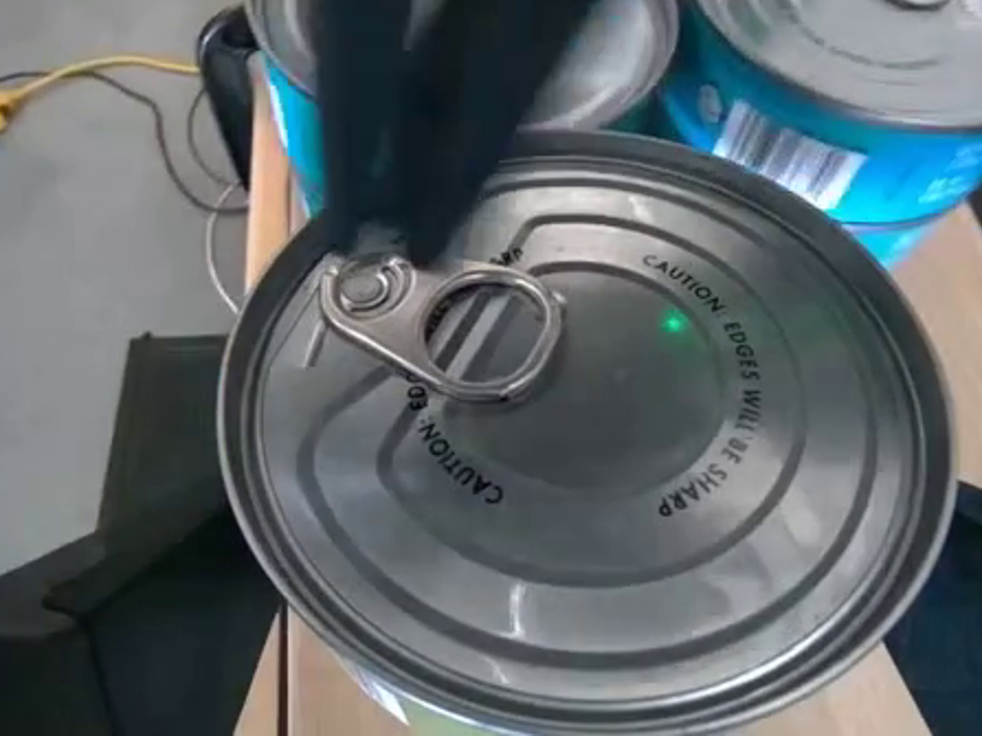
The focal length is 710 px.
Which of the image's two halves, right or left, should you print if you want the silver lid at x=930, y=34 out of the print? left
One statement says the silver lid is right of the image centre; another says it is left. Which should be rejected, the second or the first? the second
